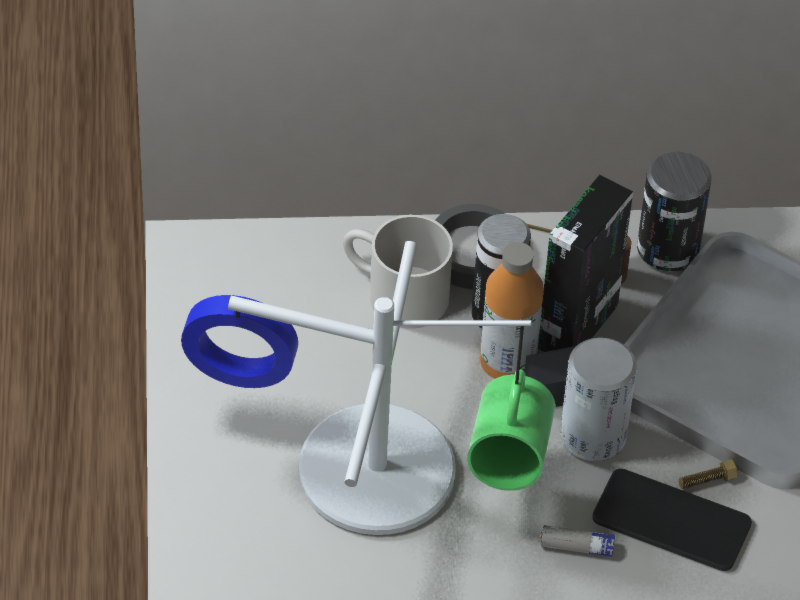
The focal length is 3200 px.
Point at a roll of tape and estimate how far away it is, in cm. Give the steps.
Location: (232, 363)
Edges: (185, 323), (294, 359)
Apparent size = sqrt((294 - 185)^2 + (359 - 323)^2) = 115 px
True size: about 10.9 cm
Depth = focal length * true size / apparent size = 3200 * 10.9 / 115 = 303.3 cm
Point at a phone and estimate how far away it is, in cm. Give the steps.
Location: (672, 519)
Edges: (602, 493), (741, 544)
Apparent size = sqrt((741 - 602)^2 + (544 - 493)^2) = 148 px
True size: about 14.5 cm
Depth = focal length * true size / apparent size = 3200 * 14.5 / 148 = 313.5 cm
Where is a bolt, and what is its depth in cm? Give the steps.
Location: (710, 475)
Edges: (679, 484), (736, 468)
Apparent size = sqrt((736 - 679)^2 + (484 - 468)^2) = 59 px
True size: about 5.9 cm
Depth = focal length * true size / apparent size = 3200 * 5.9 / 59 = 320.0 cm
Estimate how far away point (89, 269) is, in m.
4.281
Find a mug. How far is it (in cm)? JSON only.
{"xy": [426, 268], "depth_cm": 331.4}
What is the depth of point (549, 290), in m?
3.182
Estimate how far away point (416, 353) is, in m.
3.252
